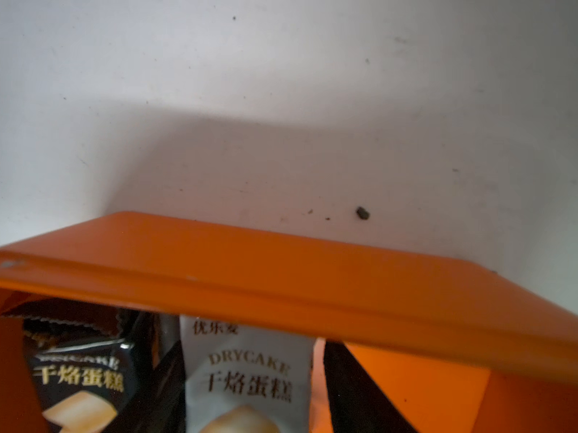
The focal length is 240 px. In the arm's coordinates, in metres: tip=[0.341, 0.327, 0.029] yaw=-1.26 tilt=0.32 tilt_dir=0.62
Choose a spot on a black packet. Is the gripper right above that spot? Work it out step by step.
Black packet: at (87, 343)
Spot straight below the gripper: (256, 353)
Gap right in the image ≈ -0.054 m
Gap up in the image ≈ 0.013 m
Image right, in the arm's axes = (cos(yaw), sin(yaw)) = (cos(-1.26), sin(-1.26)) = (0.306, -0.952)
Image up, in the arm's axes = (-sin(yaw), cos(yaw)) = (0.952, 0.306)
Move = gap right · image right + gap up · image up = -0.054 · (0.306, -0.952) + 0.013 · (0.952, 0.306) = (-0.004, 0.055) m
Target = tip + move = (0.341, 0.327) + (-0.004, 0.055) = (0.337, 0.382) m
Distance to move = √((-0.004)² + 0.055²) = 0.055 m
Lined up (within 0.02 m)? 0.055 ≥ 0.02, so no
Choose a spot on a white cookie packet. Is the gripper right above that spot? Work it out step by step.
White cookie packet: at (246, 364)
Spot straight below the gripper: (256, 353)
Gap right in the image ≈ 0.000 m
Gap up in the image ≈ 0.012 m (measured parallel to the ground, though from here the point appears below the landing spot)
Image right, in the arm's axes = (cos(yaw), sin(yaw)) = (cos(-1.26), sin(-1.26)) = (0.306, -0.952)
Image up, in the arm's axes = (-sin(yaw), cos(yaw)) = (0.952, 0.306)
Move = gap right · image right + gap up · image up = 0.000 · (0.306, -0.952) + 0.012 · (0.952, 0.306) = (0.011, 0.004) m
Target = tip + move = (0.341, 0.327) + (0.011, 0.004) = (0.352, 0.331) m
Distance to move = √(0.011² + 0.004²) = 0.012 m
Lined up (within 0.02 m)? 0.012 < 0.02, so yes
